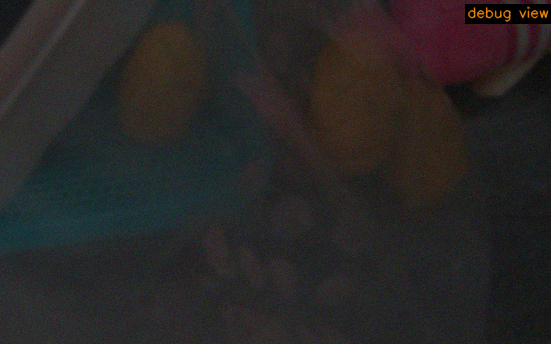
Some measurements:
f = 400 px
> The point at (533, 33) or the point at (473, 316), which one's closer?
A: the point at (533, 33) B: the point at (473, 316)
A
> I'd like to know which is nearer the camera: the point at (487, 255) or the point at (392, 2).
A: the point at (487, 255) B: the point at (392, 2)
B
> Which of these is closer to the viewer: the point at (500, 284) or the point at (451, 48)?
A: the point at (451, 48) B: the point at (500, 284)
A
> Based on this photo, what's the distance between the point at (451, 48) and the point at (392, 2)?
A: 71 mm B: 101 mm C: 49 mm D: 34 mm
C
